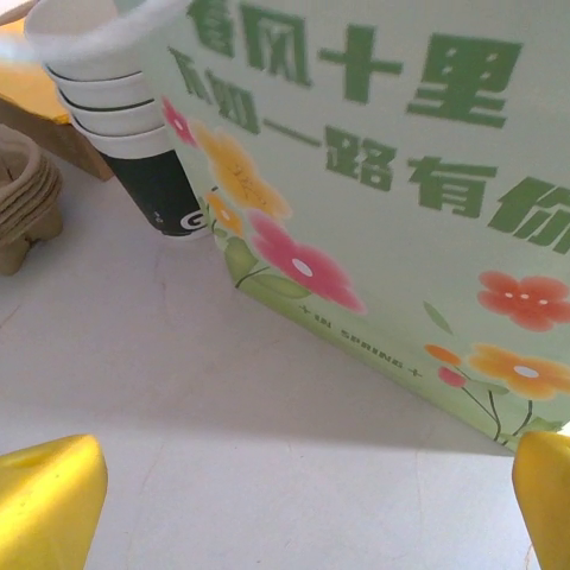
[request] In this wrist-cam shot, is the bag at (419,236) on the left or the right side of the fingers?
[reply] right
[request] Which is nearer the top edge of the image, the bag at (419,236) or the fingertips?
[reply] the bag at (419,236)
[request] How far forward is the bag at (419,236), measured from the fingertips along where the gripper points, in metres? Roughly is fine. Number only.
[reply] 0.07
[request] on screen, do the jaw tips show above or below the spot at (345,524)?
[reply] above
